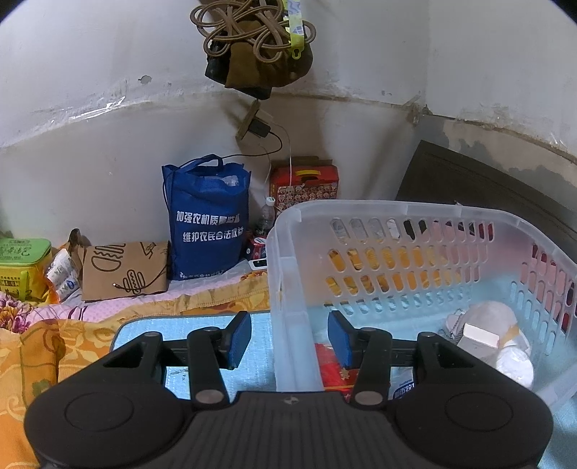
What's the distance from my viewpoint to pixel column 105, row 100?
54.4 cm.
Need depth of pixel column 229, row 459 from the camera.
4.1 cm.
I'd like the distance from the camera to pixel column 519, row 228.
20.5 cm.
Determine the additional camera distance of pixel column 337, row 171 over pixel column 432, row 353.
92.8 cm.
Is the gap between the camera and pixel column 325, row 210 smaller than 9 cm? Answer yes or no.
No.
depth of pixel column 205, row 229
74.9 cm.
